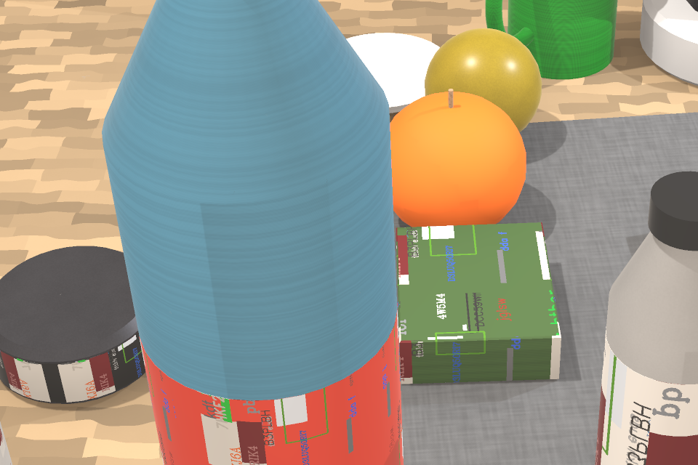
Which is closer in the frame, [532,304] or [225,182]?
[225,182]

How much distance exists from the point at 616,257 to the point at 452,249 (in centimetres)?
9.3

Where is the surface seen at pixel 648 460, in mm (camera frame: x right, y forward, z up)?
(116, 552, -88)

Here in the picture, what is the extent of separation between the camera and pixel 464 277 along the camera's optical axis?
688 millimetres

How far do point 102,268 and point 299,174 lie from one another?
1.046 ft

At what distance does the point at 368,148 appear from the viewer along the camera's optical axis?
416 mm

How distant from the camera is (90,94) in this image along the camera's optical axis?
895mm

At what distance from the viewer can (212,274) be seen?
0.417 m

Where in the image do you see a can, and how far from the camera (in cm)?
[69,326], 66.7 cm

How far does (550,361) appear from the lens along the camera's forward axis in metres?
0.661

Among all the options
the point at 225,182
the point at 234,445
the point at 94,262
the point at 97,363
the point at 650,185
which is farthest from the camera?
the point at 650,185

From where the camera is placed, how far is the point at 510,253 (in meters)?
0.701

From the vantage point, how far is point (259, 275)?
417mm

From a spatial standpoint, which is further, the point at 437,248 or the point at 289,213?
the point at 437,248

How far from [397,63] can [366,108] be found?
0.483m

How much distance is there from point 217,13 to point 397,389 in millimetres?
161

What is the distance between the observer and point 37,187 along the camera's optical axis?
81.7 cm

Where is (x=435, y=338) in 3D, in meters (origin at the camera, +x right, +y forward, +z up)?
(0.040, 0.654, -0.049)
